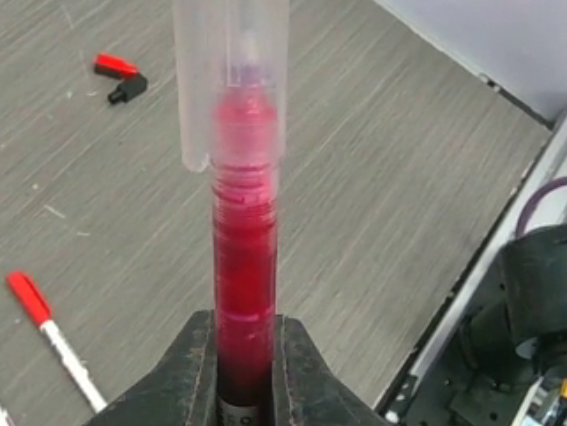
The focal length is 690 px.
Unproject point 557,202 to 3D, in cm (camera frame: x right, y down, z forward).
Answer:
(24.3, -0.9, 62.8)

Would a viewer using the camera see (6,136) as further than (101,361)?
Yes

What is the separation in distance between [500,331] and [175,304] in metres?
0.226

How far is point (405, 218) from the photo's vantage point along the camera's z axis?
0.578 metres

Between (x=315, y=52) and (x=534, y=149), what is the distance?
0.730 ft

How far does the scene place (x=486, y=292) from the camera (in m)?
0.555

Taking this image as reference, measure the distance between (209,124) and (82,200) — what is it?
0.431 meters

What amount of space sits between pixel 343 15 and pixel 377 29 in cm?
3.5

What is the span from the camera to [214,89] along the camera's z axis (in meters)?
0.093

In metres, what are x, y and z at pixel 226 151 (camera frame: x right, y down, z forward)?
(-0.008, -0.008, 0.096)

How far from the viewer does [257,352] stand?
111 mm

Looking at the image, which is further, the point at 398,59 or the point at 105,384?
the point at 398,59

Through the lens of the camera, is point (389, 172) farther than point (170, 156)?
Yes

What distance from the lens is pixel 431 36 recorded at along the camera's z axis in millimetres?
757

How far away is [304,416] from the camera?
89mm

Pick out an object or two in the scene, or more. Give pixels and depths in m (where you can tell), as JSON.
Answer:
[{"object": "red pen", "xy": [246, 283], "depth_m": 0.105}, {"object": "translucent plastic cap", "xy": [228, 20], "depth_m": 0.088}, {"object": "red-inked clear-barrelled pen", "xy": [246, 221]}]

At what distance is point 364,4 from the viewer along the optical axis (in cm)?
68.8

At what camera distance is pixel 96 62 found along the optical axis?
556mm
